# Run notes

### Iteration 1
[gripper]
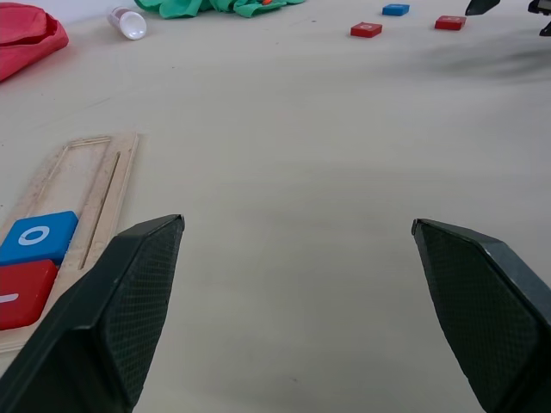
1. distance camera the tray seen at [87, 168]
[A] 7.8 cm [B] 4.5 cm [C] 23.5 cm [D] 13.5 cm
[C] 23.5 cm
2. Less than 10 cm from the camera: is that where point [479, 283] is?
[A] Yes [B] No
[A] Yes
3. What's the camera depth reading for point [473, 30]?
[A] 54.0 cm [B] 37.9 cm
[B] 37.9 cm
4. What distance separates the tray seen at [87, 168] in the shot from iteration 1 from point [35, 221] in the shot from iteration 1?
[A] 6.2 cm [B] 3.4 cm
[A] 6.2 cm
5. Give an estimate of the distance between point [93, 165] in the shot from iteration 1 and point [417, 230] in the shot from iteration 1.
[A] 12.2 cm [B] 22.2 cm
[B] 22.2 cm

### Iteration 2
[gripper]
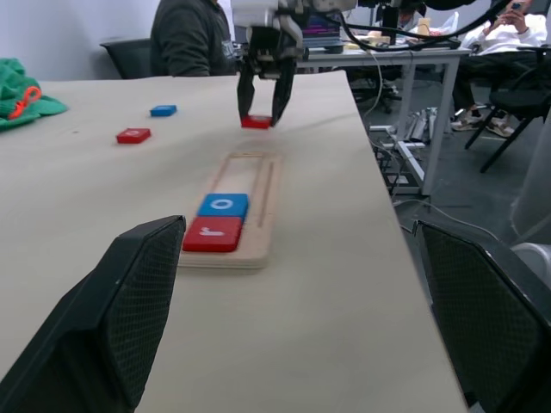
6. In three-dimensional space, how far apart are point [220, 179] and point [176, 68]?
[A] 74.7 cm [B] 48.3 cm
[A] 74.7 cm
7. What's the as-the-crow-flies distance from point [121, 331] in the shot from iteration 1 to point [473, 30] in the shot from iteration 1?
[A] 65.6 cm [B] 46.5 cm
[B] 46.5 cm
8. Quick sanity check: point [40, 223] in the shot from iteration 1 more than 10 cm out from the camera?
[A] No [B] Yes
[B] Yes
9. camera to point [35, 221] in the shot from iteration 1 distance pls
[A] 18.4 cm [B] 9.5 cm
[A] 18.4 cm
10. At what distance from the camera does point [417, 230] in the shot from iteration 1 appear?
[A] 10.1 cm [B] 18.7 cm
[A] 10.1 cm
